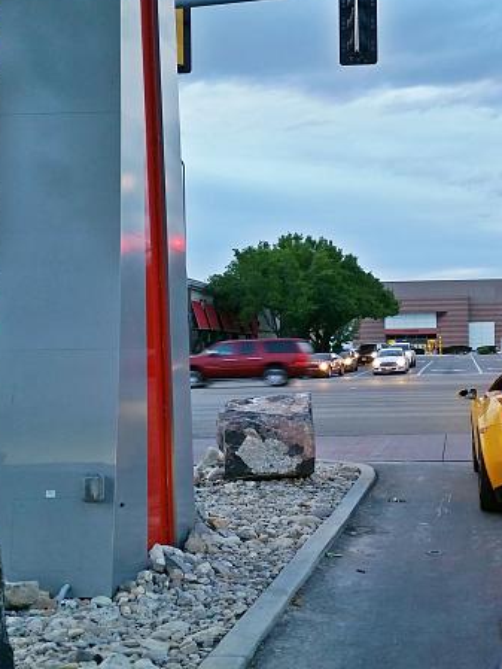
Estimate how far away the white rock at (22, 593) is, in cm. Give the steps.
Edges: (3, 594), (40, 594)
True size ≈ 21.4 cm
Size in pixels = 40 - 3 = 37 px
Focal length ≈ 980 px
Distance = focal length · true size / size in pixels = 980 · 21.4 / 37 = 566.8 cm
